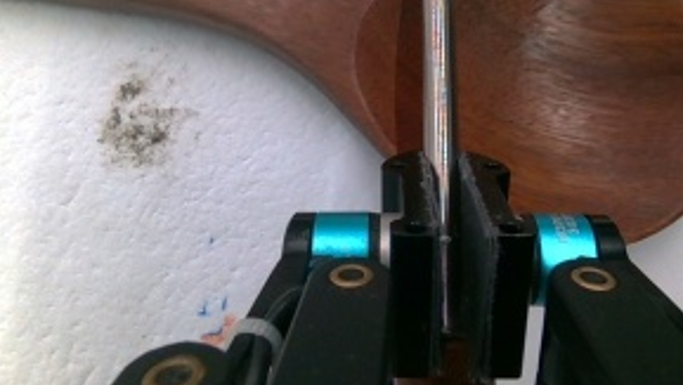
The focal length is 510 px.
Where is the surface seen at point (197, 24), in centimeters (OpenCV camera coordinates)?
(-3.5, -4.1, 12.7)

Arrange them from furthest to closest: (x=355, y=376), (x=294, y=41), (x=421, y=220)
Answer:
(x=294, y=41), (x=421, y=220), (x=355, y=376)

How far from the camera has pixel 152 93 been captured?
130 millimetres

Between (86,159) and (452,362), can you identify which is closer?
(452,362)

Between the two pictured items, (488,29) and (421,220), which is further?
(488,29)

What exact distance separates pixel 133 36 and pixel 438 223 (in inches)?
3.74

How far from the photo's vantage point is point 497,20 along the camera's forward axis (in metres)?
0.121

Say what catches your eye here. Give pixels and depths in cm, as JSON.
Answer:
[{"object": "brown wooden spoon", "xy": [549, 74], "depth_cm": 12.2}]

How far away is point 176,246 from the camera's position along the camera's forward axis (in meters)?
0.125

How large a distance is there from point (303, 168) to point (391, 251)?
5.4cm

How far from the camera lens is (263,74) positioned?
130 mm

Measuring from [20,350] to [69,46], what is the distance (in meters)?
0.072

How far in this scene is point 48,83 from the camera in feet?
0.426

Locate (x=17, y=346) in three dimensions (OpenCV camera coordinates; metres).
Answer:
(-0.072, 0.034, 0.123)

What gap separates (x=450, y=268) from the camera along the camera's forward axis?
9.1cm

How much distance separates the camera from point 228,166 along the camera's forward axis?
12.7 centimetres

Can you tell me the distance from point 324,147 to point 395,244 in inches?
2.19

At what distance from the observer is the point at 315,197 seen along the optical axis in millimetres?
127
